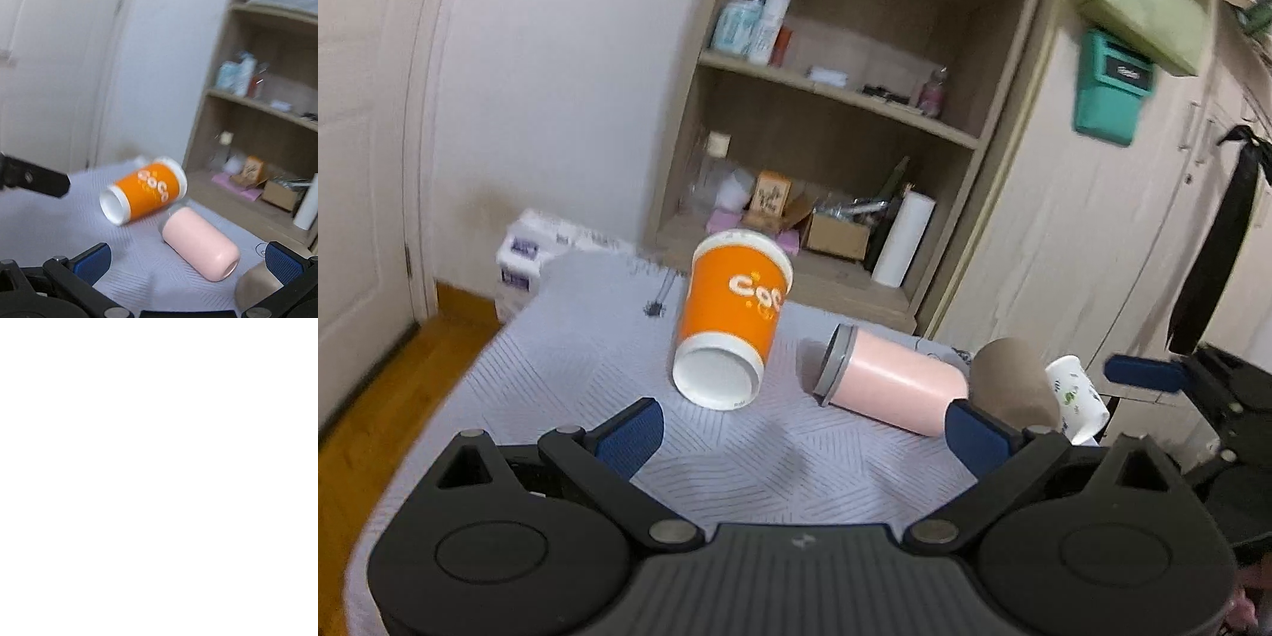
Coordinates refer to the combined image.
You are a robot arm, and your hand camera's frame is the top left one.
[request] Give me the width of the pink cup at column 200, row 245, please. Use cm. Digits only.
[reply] 6
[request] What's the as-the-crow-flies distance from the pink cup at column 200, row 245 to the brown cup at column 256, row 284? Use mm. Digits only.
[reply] 88
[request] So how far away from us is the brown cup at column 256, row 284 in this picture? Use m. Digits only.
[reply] 0.24
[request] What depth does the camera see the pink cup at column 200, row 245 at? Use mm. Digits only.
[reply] 293
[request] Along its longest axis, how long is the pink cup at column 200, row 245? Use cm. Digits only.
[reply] 11
